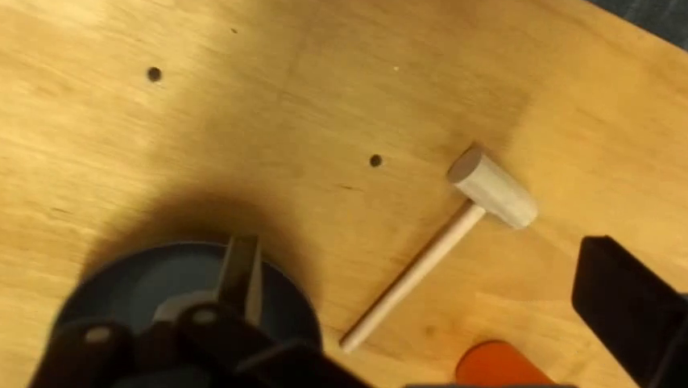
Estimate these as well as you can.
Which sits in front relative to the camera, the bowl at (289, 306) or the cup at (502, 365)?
The bowl
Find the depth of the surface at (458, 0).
About 38.8 centimeters
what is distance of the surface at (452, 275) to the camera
About 45.7 centimeters
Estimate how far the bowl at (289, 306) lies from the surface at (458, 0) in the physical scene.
About 22.7 centimeters
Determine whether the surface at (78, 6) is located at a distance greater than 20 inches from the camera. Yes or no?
No
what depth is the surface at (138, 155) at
About 38.3 centimeters
